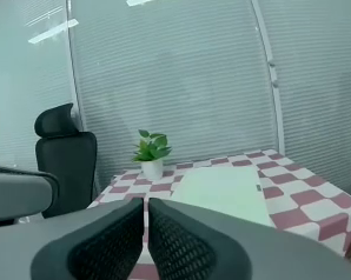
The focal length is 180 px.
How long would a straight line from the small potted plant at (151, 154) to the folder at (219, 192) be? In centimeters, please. 37.1 cm.
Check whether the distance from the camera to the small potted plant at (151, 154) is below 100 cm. Yes.
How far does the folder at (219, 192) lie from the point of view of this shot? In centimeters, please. 49.5 cm.
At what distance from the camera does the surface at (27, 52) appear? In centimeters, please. 86.3 cm.
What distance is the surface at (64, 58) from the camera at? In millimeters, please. 870 mm.
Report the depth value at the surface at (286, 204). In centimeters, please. 46.1 cm.
